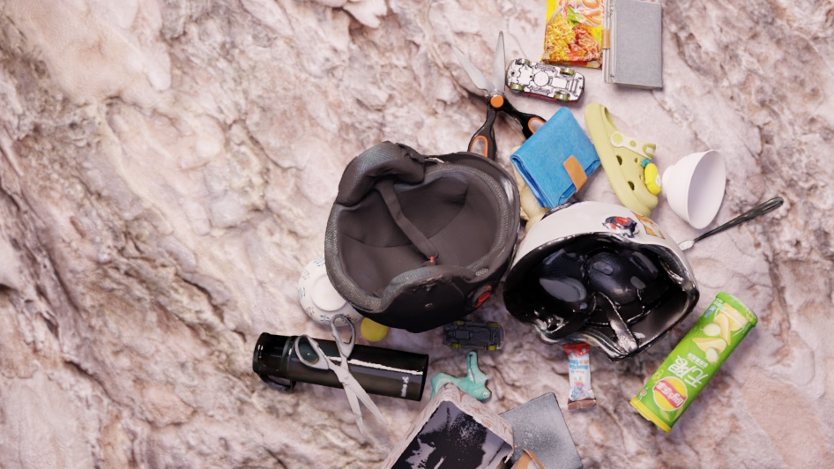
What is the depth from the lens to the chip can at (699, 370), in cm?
118.4
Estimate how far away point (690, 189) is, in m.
1.16
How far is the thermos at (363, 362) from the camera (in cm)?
117.5
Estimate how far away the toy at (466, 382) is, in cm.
119.2
